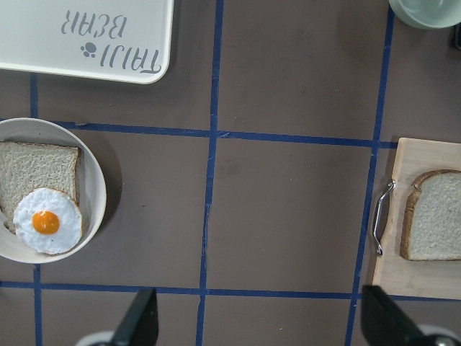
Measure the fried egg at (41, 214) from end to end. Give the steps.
Physical size ~ 9.2 cm
Edges: (24, 197), (73, 246)
Apparent size = sqrt((73 - 24)**2 + (246 - 197)**2) = 69 px
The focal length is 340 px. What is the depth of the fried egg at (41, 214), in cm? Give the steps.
Distance from the camera = focal length * physical size / apparent size = 340 * 9.2 / 69 = 45.3 cm
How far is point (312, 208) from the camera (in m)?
0.501
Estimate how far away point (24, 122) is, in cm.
43.6
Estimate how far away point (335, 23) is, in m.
0.461
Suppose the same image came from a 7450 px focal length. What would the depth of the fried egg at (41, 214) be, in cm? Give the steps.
Distance from the camera = focal length * physical size / apparent size = 7450 * 9.2 / 69 = 993.3 cm
